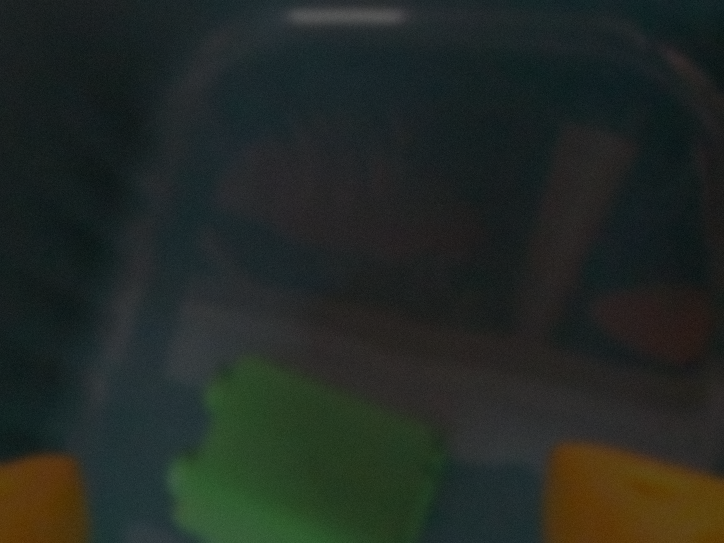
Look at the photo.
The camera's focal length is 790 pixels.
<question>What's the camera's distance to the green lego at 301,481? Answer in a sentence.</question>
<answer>The green lego at 301,481 lies at roughly 0.134 metres from the camera.</answer>
